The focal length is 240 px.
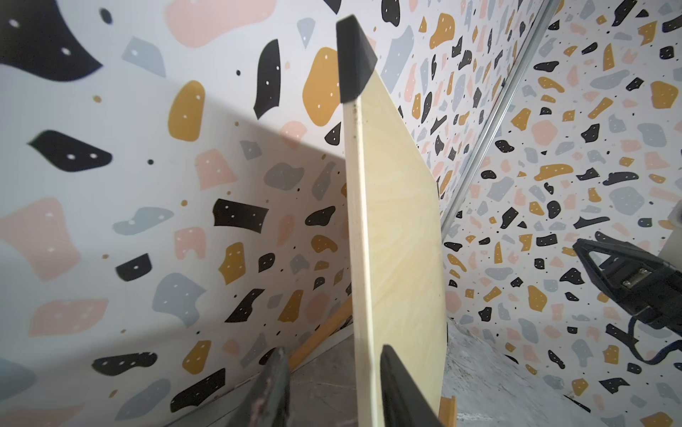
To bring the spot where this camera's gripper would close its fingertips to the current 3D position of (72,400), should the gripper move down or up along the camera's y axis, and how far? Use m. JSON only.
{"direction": "down", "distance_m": 0.067}

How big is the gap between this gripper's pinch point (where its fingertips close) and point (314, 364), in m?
0.299

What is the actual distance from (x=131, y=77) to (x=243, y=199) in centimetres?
10.6

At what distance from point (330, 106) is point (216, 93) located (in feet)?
0.398

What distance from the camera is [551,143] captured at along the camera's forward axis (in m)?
0.617

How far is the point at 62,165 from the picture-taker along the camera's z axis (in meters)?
0.121

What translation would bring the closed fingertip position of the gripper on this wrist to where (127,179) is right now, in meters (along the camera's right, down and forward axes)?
(-0.126, -0.075, 0.049)

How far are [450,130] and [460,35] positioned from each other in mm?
177

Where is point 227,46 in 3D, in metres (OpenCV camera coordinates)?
(-0.072, -0.108, 0.157)

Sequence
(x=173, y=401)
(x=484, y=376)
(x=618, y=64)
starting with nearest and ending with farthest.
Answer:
(x=173, y=401) → (x=484, y=376) → (x=618, y=64)

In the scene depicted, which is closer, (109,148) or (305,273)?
(109,148)

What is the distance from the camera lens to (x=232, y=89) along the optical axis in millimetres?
170

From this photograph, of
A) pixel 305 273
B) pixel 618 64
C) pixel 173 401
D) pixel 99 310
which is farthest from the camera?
pixel 618 64

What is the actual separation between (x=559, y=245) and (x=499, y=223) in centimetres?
13.8

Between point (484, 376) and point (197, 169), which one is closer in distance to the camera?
point (197, 169)

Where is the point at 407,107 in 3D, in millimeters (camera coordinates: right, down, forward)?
(107, -162, 365)

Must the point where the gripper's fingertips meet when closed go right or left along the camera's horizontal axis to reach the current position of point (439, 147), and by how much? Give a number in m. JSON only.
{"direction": "right", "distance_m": 0.227}

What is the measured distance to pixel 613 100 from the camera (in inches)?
21.43

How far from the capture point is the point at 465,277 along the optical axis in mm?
747

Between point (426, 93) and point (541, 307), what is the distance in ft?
2.015

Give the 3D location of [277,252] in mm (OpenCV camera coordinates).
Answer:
(-69, 33, 277)

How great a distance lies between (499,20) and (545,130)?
11.88 inches

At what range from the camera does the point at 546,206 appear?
2.052 feet

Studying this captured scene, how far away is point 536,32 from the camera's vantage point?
23.85 inches

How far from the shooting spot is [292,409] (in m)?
0.285

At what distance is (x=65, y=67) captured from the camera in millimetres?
110

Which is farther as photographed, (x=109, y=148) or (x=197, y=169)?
(x=197, y=169)
